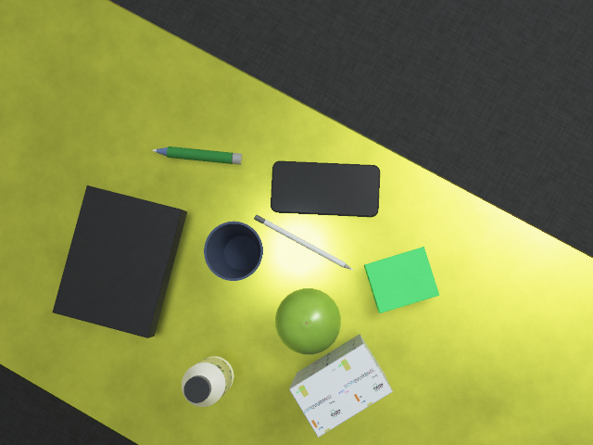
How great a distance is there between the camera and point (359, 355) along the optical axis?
33.97 inches

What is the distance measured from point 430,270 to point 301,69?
3.328 ft

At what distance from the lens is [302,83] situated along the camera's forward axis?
1887 millimetres

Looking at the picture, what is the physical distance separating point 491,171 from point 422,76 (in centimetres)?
27.9

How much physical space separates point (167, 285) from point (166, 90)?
0.261 m

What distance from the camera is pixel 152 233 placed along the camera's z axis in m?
1.005

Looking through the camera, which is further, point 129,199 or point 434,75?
point 434,75

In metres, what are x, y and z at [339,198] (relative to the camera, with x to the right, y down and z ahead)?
(0.056, -0.031, 1.023)

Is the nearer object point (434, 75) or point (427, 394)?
point (427, 394)

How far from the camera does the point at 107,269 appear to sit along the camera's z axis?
1005mm

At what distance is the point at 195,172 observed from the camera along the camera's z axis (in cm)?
104.5

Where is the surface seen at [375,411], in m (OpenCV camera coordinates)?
(0.102, 0.243, 1.010)

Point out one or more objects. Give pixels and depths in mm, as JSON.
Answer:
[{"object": "bottle", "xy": [207, 381], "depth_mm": 901}, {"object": "box", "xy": [339, 386], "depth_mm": 862}]

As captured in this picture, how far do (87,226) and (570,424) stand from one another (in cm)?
66.7

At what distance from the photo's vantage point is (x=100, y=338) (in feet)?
3.401

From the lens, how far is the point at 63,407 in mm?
1865

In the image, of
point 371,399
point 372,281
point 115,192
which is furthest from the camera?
point 115,192

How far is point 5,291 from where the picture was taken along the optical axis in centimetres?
104.8
